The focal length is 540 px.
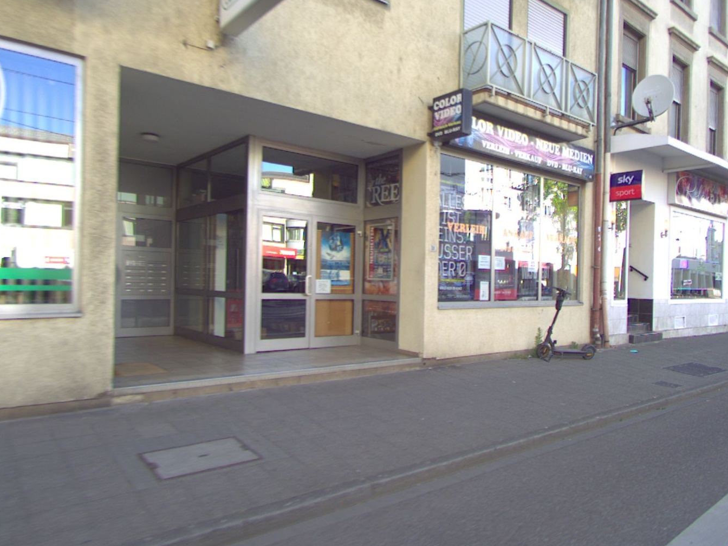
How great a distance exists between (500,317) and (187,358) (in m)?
4.92

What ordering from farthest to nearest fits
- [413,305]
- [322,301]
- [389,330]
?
1. [389,330]
2. [322,301]
3. [413,305]

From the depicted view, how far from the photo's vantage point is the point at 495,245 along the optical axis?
8.79 m

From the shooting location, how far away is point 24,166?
5.13m

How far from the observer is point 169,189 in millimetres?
9883

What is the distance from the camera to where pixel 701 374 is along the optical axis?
8.69m

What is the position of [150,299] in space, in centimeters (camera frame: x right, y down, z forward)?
(-383, 46, 969)

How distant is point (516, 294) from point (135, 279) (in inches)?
267

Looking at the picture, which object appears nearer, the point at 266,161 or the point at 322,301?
the point at 322,301

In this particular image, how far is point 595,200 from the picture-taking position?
10611 millimetres

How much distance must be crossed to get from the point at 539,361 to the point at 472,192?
9.54 ft

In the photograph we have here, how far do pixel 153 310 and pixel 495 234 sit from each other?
624 centimetres

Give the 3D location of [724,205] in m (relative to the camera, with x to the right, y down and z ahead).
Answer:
(9.68, -1.76, 14.33)

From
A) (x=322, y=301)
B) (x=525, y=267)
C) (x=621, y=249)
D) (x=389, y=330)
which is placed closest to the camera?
(x=322, y=301)

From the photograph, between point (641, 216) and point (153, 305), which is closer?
point (153, 305)

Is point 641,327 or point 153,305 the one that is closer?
point 153,305

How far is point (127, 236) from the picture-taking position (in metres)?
9.48

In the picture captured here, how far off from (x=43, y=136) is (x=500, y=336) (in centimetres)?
683

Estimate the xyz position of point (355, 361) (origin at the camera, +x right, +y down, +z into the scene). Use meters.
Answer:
(-0.11, 1.13, 7.12)

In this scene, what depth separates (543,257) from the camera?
381 inches

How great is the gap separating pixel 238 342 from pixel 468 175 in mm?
5255

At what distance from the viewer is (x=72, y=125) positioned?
5.07 metres

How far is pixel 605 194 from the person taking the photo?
1087 cm
